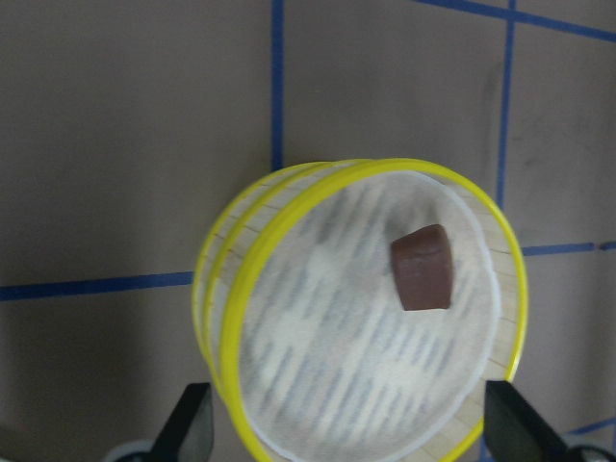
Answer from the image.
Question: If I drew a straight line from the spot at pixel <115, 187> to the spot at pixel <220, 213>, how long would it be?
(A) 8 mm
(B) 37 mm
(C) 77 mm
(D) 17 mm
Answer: (C)

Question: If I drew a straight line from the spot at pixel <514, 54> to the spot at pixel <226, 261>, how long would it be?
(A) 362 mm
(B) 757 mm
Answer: (A)

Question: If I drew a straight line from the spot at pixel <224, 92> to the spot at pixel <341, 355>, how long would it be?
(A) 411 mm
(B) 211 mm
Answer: (B)

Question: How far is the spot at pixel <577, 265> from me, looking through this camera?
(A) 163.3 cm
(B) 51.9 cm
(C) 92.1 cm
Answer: (B)

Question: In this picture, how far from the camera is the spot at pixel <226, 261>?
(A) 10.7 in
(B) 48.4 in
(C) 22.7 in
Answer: (A)

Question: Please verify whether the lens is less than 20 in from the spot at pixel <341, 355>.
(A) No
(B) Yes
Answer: (B)

